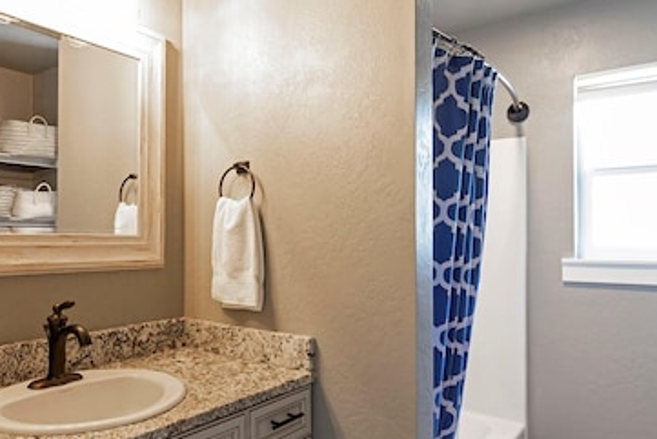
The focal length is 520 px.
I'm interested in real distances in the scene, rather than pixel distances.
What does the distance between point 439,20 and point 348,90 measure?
1.62m

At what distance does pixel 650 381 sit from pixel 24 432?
264cm

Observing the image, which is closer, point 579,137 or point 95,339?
point 95,339

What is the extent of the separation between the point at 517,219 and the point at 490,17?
1.05 m

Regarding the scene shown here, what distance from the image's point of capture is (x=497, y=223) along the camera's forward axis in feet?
9.55

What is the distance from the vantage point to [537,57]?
288 cm

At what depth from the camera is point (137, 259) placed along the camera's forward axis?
1.68 metres

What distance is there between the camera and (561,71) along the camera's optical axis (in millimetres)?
2822

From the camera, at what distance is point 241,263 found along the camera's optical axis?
1.66 m

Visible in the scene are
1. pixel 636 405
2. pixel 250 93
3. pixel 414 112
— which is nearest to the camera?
pixel 414 112

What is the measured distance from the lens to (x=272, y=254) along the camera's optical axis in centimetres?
167

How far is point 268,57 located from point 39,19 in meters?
0.70

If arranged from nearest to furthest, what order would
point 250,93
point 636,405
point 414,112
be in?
point 414,112 < point 250,93 < point 636,405

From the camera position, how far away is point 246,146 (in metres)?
1.73

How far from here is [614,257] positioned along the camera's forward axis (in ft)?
9.11

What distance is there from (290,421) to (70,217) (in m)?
0.90

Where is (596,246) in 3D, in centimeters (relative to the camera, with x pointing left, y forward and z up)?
(-128, 284, -14)

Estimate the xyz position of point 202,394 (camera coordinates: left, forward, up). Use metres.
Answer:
(0.33, 1.29, -0.45)

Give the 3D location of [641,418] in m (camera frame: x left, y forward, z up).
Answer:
(-1.39, 2.62, -0.91)

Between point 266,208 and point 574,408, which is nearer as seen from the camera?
point 266,208

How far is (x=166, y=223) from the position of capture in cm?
180

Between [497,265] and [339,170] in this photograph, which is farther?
[497,265]

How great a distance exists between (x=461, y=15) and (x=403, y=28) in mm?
1562
